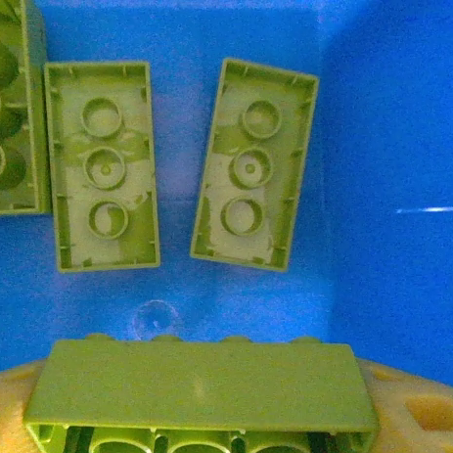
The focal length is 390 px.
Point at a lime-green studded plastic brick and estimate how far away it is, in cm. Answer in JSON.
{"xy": [264, 103], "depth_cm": 13.0}
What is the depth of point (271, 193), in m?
0.133
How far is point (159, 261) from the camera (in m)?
0.125
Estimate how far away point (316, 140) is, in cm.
13.9
